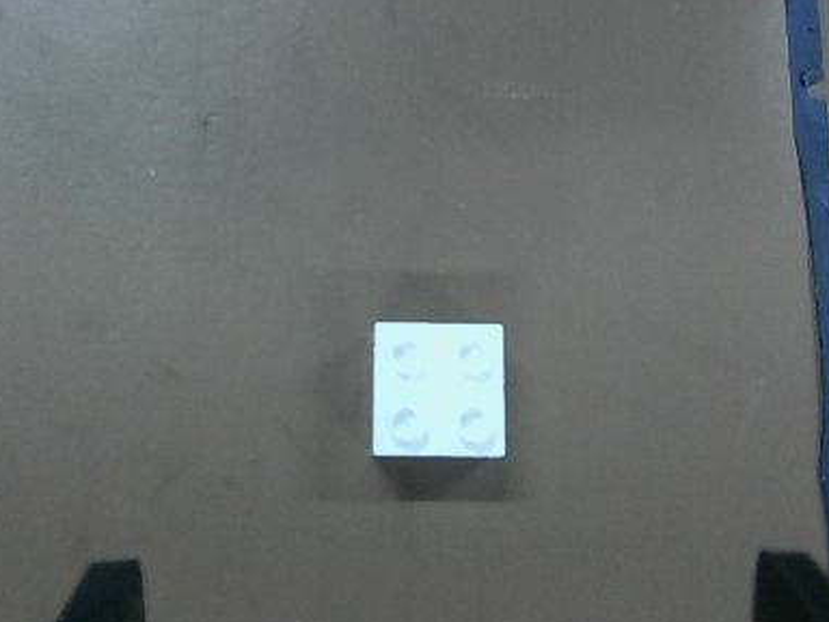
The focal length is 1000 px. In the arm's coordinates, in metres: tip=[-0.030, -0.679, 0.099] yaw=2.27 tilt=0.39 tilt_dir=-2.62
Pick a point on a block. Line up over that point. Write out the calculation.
Block: at (439, 372)
Spot straight below the gripper: (393, 551)
Offset right in the image ≈ 0.010 m
Offset up in the image ≈ 0.041 m
Image right, in the arm's axes = (cos(yaw), sin(yaw)) = (cos(2.27), sin(2.27)) = (-0.644, 0.765)
Image up, in the arm's axes = (-sin(yaw), cos(yaw)) = (-0.765, -0.644)
Move = offset right × image right + offset up × image up = 0.010 × (-0.644, 0.765) + 0.041 × (-0.765, -0.644) = (-0.038, -0.019) m
Target = tip + move = (-0.030, -0.679) + (-0.038, -0.019) = (-0.068, -0.698) m
Distance to move = √((-0.038)² + (-0.019)²) = 0.042 m
Lined up before moving (within 0.02 m)? 0.042 ≥ 0.02, so no
